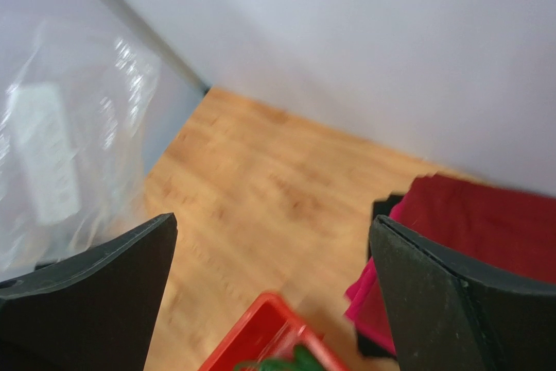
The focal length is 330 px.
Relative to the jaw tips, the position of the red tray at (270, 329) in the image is lower.
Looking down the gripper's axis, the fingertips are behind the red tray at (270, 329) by 54 millimetres.
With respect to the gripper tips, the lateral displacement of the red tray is 2 millimetres left.
